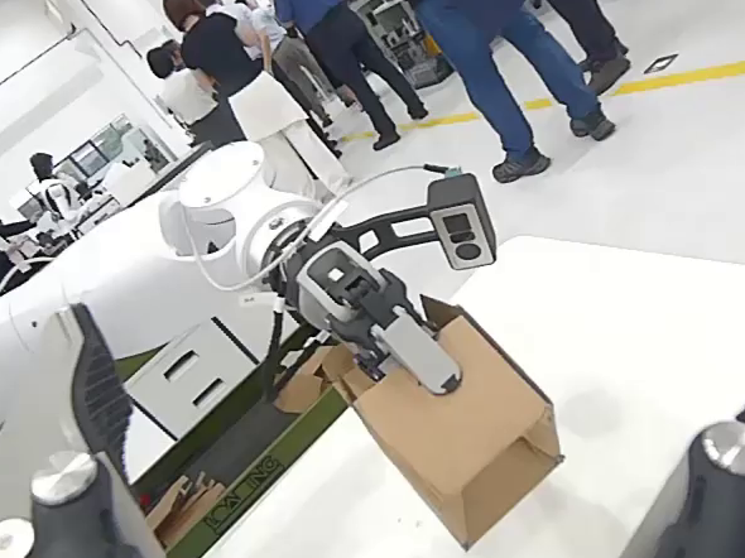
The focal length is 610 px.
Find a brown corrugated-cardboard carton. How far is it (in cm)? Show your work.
Position in the image: (479, 447)
Endpoints: (388, 456), (507, 357)
Size in pixels = sqrt((507 - 388)**2 + (456 - 357)**2) = 155 px
Real size ~ 8.3 cm
Depth = focal length * real size / size in pixels = 610 * 8.3 / 155 = 32.7 cm
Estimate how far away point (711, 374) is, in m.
0.449
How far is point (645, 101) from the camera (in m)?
2.092
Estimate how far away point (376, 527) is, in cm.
54.6
